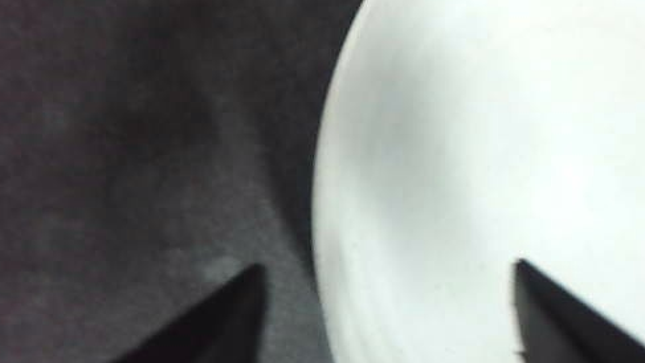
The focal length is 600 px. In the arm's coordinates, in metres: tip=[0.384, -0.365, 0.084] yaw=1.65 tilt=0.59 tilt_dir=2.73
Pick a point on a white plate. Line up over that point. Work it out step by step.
White plate: at (567, 121)
Spot straight below the gripper: (356, 269)
Offset right in the picture ~ 0.075 m
Offset up in the picture ~ 0.045 m
Picture right, in the arm's axes = (cos(yaw), sin(yaw)) = (cos(1.65), sin(1.65)) = (-0.079, 0.997)
Picture up, in the arm's axes = (-sin(yaw), cos(yaw)) = (-0.997, -0.079)
Move = offset right * picture right + offset up * picture up = 0.075 * (-0.079, 0.997) + 0.045 * (-0.997, -0.079) = (-0.051, 0.071) m
New position = tip + move = (0.384, -0.365) + (-0.051, 0.071) = (0.333, -0.294) m
Distance to move = sqrt((-0.051)**2 + 0.071**2) = 0.087 m
Lined up before moving (within 0.02 m)? 0.087 >= 0.02, so no
